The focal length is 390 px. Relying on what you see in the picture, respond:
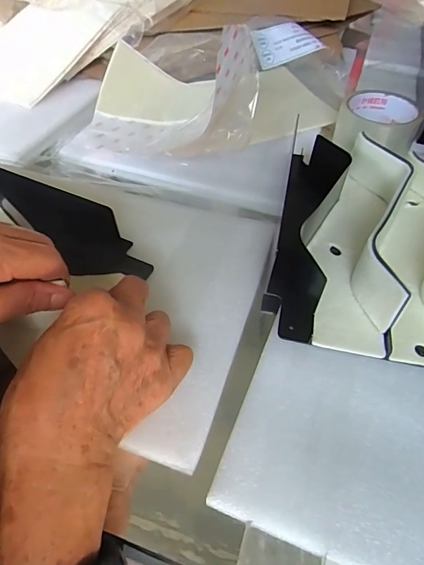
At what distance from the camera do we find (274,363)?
0.28 m

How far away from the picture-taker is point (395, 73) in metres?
0.67

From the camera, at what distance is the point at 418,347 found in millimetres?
288

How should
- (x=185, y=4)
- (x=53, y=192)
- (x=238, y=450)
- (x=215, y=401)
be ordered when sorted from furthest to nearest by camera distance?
(x=185, y=4)
(x=53, y=192)
(x=215, y=401)
(x=238, y=450)

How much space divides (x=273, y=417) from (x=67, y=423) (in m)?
0.13

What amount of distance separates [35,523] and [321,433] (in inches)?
6.50

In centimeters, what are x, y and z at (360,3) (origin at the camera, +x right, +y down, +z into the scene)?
(30.9, -58.1, 81.7)

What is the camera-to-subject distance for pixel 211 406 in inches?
10.24

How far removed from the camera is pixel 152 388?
230 millimetres

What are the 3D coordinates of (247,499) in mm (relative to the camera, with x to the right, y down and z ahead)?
(20, 123, 223)

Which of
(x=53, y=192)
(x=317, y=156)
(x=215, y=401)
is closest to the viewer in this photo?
(x=215, y=401)

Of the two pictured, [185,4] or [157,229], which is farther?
[185,4]

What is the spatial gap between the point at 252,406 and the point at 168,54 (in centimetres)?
47.9

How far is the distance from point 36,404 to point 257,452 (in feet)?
0.43

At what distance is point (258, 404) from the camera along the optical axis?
25.9cm

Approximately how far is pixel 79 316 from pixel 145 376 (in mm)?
53

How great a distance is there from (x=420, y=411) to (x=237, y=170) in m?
0.31

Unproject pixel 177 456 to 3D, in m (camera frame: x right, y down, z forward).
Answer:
(-0.021, 0.106, 0.238)

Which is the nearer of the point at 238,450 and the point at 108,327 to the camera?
the point at 108,327

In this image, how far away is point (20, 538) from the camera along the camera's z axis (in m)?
0.17

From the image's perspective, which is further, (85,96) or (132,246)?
(85,96)

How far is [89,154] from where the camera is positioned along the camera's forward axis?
45.5 centimetres

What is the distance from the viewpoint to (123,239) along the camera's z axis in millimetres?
361
